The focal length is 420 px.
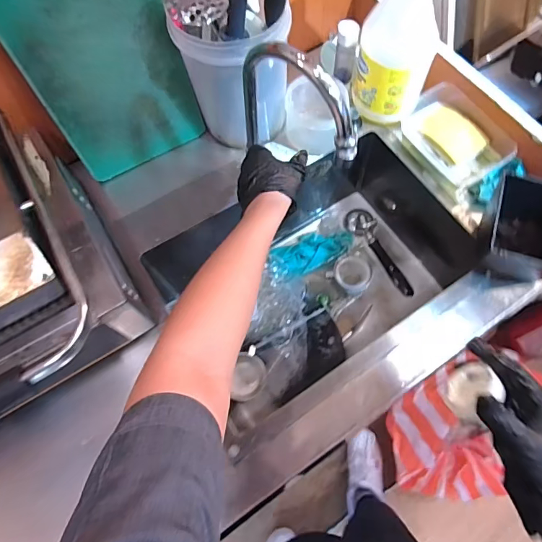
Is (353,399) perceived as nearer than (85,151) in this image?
Yes

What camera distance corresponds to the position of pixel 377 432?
3.880 ft

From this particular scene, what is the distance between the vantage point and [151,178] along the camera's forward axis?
0.738m

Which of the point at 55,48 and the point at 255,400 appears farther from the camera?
the point at 255,400

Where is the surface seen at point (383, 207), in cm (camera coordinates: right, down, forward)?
(24.4, -13.8, 87.9)

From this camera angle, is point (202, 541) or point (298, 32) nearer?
point (202, 541)

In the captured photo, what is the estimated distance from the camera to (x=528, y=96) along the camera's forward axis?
0.701 m

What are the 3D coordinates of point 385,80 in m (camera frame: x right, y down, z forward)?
(0.179, -0.298, 0.625)

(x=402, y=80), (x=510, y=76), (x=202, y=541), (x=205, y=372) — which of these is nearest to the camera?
(x=202, y=541)

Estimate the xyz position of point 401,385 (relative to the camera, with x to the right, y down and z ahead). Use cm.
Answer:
(17.7, 15.2, 56.3)

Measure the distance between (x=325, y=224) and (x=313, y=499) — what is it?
0.791m

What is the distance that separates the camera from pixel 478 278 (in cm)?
60.1

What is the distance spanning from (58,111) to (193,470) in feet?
1.705

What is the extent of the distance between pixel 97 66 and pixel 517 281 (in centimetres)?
66.4

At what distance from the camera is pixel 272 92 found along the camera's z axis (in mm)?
641

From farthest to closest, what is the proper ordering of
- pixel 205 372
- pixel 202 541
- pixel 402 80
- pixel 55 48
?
pixel 402 80 → pixel 55 48 → pixel 205 372 → pixel 202 541

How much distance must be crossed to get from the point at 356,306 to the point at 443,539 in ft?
2.550

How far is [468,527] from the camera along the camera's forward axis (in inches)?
43.53

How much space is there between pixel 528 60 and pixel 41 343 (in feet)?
2.786

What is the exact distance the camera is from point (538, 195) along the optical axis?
1.886ft

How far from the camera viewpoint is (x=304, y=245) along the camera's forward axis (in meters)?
0.824

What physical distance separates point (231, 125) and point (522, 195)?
1.515 feet

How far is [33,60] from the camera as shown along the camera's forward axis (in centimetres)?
51.7
